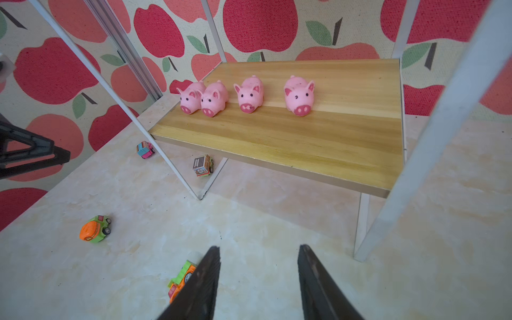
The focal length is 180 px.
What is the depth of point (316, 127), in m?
0.184
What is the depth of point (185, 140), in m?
0.217
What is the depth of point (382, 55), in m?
0.361
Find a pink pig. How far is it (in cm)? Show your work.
Position in the image: (299, 97)
Opposite edges: (293, 113), (303, 78)
Size in pixels = √((303 − 293)² + (113 − 78)²) = 36 px
Physical size ≈ 4.0 cm
Depth = focal length × physical size ÷ size in pixels = 180 × 4.0 ÷ 36 = 20.0 cm
